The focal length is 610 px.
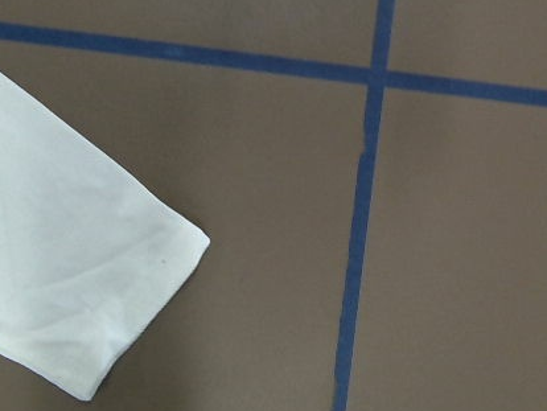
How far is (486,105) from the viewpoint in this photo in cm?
36.9

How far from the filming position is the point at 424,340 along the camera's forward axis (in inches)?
14.37

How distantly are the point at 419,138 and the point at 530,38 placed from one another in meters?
0.089

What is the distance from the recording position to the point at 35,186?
0.362 metres

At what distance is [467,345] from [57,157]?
269mm

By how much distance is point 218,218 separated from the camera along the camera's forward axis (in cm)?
36.5

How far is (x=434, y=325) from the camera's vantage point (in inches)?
14.39

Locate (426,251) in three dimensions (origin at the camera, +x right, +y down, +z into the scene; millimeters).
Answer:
(92, 28, 366)

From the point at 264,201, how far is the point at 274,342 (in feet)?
0.280

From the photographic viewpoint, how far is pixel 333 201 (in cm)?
36.6

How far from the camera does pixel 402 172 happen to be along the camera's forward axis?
1.204 ft

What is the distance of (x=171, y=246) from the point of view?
0.361 m

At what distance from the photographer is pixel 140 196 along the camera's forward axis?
362 millimetres

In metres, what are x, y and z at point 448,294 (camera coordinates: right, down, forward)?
(0.106, 0.054, 0.366)

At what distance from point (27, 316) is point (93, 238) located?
0.197 ft

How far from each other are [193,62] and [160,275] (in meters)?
0.126

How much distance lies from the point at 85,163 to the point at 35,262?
0.065m

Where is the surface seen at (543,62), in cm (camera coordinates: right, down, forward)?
(16.2, -8.5, 36.9)
